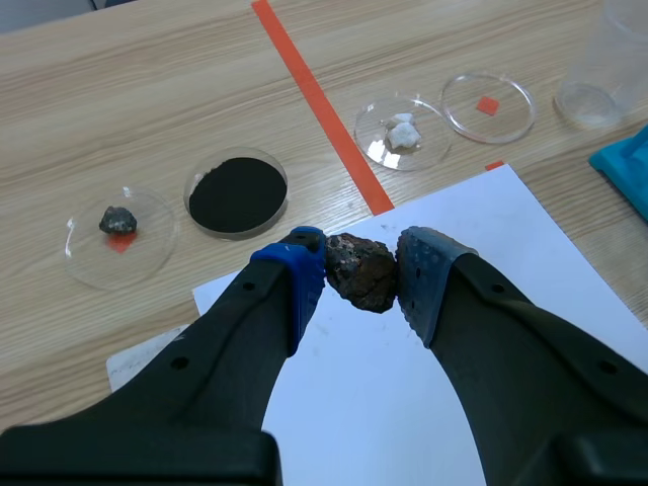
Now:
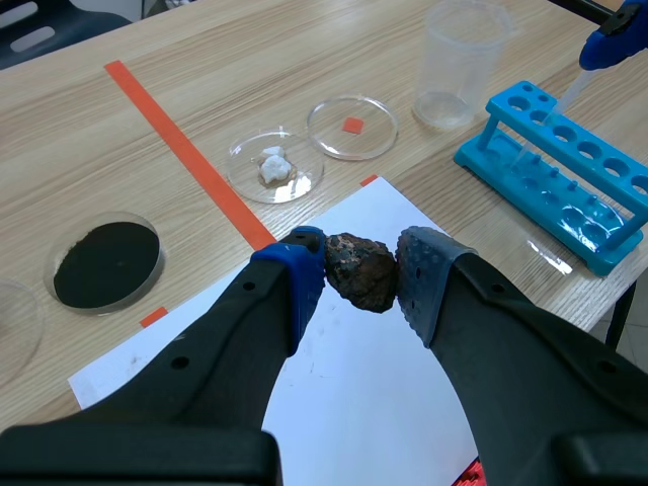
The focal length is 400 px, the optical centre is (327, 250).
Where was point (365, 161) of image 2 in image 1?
[493, 145]
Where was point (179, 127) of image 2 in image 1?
[315, 76]
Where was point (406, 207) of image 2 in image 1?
[528, 200]
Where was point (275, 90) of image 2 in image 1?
[414, 55]
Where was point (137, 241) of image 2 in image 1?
[265, 179]
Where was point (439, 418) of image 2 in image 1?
hidden
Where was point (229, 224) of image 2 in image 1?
[351, 181]
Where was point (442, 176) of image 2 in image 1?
[574, 176]
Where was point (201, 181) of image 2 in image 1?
[330, 134]
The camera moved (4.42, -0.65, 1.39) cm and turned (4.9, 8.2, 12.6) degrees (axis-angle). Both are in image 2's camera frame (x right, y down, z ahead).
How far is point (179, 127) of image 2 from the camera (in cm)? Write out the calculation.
Match in image 1: (315, 76)
Lens distortion: small
Without the rotation = (315, 76) rotated by (-4.9, -8.2, -12.6) degrees = (225, 125)
Disparity in x = 225 - 179 = 46 px
Pixels from centre = 225 - 327 = -102 px
Depth = (focal length × move right - pixels from centre × move ahead) / disparity = (400 × 4.42 - (-102) × 1.39) / 46 = (1768 - (-141.78)) / 46 = 1909.78 / 46 = 41.5 cm
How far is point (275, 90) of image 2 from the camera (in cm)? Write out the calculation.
Match in image 1: (414, 55)
Lens distortion: small
Without the rotation = (414, 55) rotated by (-4.9, -8.2, -12.6) degrees = (315, 90)
Disparity in x = 315 - 275 = 40 px
Pixels from centre = 315 - 327 = -12 px
Depth = (focal length × move right - pixels from centre × move ahead) / disparity = (400 × 4.42 - (-12) × 1.39) / 40 = (1768 - (-16.68)) / 40 = 1784.68 / 40 = 44.6 cm
